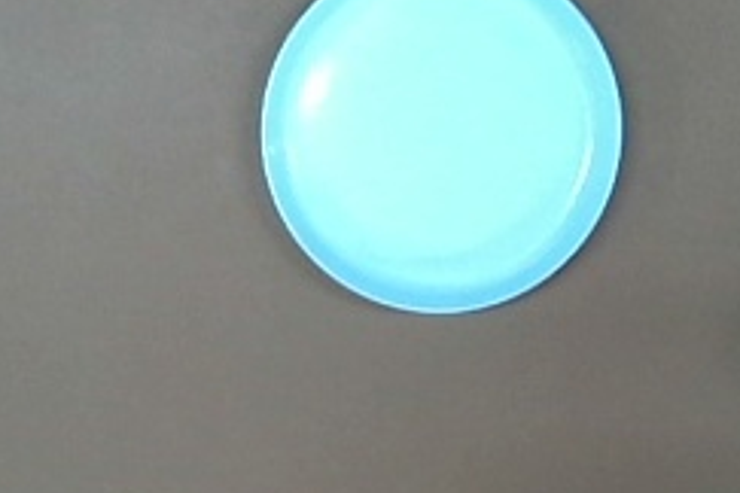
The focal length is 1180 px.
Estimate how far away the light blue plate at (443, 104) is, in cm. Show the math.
Physical span ≈ 18.5 cm
Edges: (263, 130), (619, 130)
Span in pixels = 619 - 263 = 356 px
Distance from the camera = focal length · physical span / span in pixels = 1180 · 18.5 / 356 = 61.3 cm
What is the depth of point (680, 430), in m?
0.649
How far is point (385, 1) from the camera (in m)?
0.607
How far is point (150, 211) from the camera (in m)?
0.639
